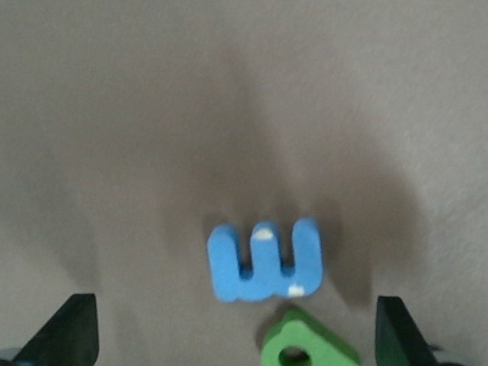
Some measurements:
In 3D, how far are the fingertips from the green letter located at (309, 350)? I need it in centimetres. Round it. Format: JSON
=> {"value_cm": 3}
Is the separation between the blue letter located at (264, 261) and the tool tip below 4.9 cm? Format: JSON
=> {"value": true}
